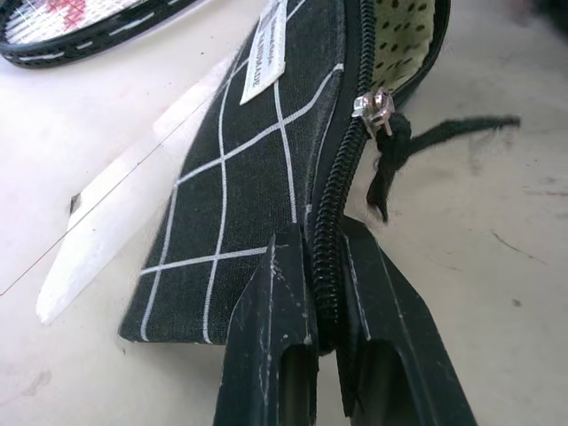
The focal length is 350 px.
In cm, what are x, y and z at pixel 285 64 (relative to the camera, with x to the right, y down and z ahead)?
(0.0, -5.6, 13.1)

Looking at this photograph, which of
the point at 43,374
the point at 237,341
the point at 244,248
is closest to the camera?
the point at 237,341

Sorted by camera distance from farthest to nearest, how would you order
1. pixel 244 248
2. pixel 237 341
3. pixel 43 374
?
pixel 43 374 → pixel 244 248 → pixel 237 341

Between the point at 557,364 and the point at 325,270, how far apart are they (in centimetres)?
9.1

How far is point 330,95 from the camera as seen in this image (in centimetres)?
9.3

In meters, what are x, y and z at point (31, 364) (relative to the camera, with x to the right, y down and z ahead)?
(-0.111, 0.066, 0.151)

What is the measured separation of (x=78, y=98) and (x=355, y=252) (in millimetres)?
279

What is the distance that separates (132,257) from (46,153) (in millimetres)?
129

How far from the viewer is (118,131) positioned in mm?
232

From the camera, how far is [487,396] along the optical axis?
0.346ft

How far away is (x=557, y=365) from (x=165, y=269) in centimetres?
14.7

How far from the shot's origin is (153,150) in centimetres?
21.2

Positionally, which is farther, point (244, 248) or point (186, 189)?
point (186, 189)

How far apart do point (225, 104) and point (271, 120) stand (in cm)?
5.8

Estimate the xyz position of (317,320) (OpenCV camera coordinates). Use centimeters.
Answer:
(0.6, 2.1, 6.7)

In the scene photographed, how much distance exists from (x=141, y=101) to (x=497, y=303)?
0.241m

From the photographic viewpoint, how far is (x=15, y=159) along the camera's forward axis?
0.243 m

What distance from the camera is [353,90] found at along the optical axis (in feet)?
0.276

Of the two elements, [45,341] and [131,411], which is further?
[45,341]

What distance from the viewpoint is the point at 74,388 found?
0.460ft

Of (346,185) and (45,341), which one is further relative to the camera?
(45,341)

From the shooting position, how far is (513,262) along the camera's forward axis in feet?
0.411

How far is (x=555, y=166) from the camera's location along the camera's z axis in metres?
0.142
